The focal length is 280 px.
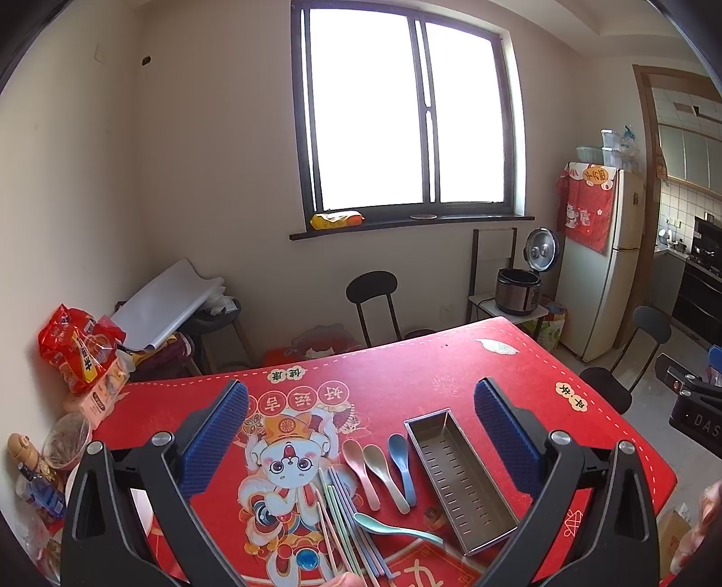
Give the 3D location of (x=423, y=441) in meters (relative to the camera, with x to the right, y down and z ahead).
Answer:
(0.123, 0.269, 0.474)

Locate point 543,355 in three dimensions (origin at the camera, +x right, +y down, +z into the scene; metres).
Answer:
(0.523, 0.154, 0.650)

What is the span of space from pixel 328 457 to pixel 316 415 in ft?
0.380

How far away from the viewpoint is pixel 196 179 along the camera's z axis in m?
1.053

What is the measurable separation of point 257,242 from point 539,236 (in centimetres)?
160.6

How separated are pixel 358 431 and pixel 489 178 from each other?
1743 mm

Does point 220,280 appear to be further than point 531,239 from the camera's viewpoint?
No

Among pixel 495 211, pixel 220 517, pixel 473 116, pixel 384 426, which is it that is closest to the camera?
pixel 220 517

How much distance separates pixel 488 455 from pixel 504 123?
1.932 meters

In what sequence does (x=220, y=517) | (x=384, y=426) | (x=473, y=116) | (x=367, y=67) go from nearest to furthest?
1. (x=220, y=517)
2. (x=384, y=426)
3. (x=367, y=67)
4. (x=473, y=116)

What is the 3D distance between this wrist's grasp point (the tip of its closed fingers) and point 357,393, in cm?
51.9

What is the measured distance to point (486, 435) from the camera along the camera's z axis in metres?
0.464

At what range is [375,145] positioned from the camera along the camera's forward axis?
1.322 meters

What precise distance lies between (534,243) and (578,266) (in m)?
0.448

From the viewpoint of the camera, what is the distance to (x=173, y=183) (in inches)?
40.33

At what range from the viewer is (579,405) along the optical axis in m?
0.463

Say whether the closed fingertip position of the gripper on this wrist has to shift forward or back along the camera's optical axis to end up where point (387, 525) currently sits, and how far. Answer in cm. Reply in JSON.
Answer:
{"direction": "forward", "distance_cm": 19.6}

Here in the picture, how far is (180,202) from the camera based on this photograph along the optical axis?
3.519 feet

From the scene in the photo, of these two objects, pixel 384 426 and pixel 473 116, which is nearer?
pixel 384 426

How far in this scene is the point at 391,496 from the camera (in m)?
0.378

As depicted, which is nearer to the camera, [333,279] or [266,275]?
[266,275]

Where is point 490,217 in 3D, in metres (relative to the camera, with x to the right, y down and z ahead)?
(0.801, -0.505, 1.502)

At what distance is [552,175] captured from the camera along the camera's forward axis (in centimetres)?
148.3

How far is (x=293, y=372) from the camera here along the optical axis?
2.287 ft

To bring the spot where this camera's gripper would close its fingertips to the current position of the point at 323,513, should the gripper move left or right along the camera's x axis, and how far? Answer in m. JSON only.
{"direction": "left", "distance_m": 0.057}

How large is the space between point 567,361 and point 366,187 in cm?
183.2

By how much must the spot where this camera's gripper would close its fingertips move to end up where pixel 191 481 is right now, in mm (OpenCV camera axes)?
(-52, 22, -69)
